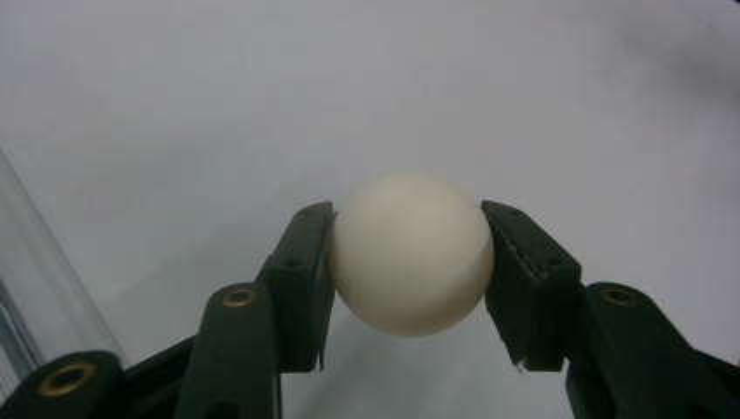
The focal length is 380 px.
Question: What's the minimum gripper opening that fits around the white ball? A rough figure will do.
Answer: ~3cm

